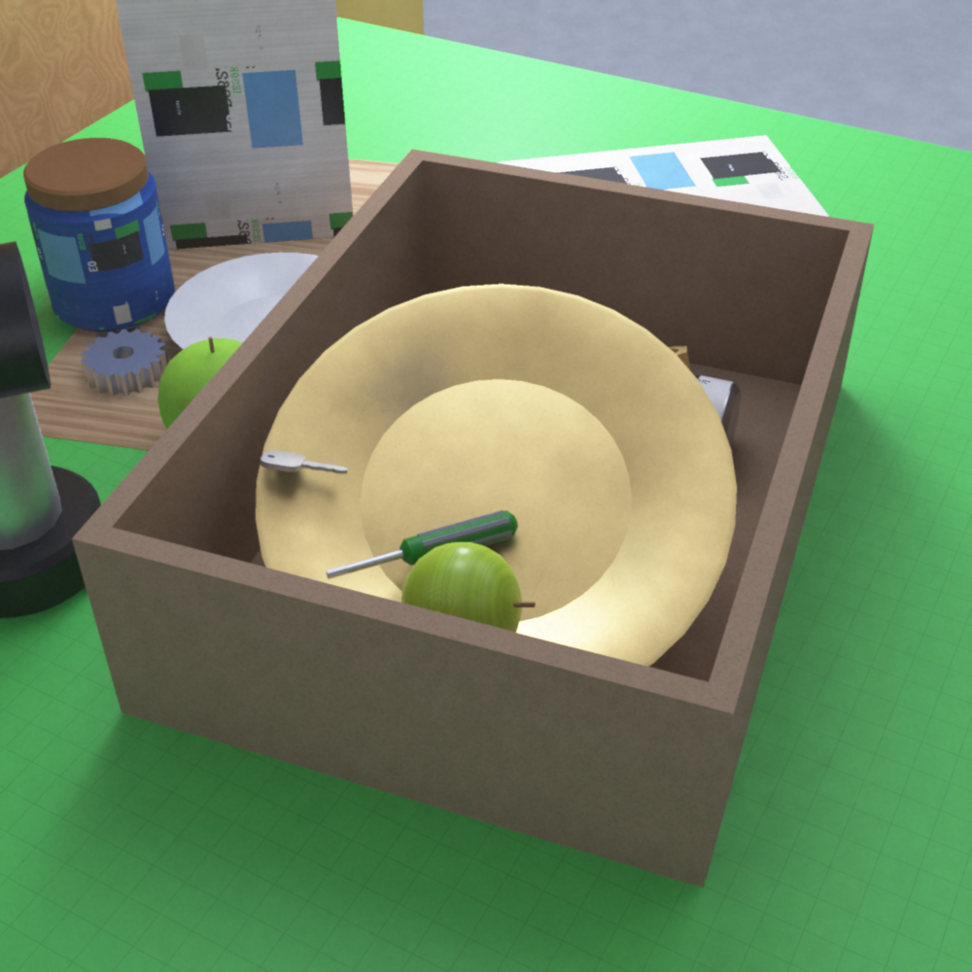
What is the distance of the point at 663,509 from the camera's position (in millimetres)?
690

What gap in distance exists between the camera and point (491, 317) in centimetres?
74.0

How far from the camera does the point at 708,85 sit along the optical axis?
314.7 centimetres

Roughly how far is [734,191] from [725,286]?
0.849ft

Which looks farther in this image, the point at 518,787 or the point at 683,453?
the point at 683,453

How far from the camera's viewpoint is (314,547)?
68.6 cm

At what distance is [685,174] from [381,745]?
651mm

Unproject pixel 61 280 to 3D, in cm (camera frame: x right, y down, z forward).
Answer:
(-28.7, -13.9, 91.4)

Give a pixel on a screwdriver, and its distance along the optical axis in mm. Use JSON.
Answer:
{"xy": [439, 537], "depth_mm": 670}

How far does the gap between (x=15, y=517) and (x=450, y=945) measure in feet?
1.063

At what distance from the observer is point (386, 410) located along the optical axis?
0.726 m

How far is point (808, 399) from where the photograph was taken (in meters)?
0.678

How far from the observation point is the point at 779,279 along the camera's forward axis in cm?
84.0

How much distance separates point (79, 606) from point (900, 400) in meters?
0.524

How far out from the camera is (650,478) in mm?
700

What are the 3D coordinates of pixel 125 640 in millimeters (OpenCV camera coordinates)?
(-171, 73, 640)

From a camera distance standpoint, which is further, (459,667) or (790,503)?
(790,503)

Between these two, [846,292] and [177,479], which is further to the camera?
[846,292]

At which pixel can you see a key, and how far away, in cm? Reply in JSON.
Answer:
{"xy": [295, 463], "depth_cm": 68.9}
